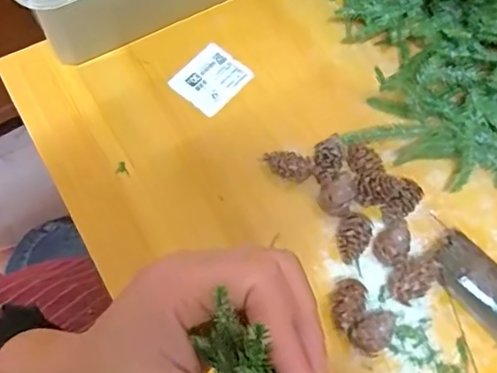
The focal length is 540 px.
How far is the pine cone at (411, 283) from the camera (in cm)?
36.9
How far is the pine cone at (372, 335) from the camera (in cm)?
35.8
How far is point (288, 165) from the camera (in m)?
0.399
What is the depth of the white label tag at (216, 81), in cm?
45.6
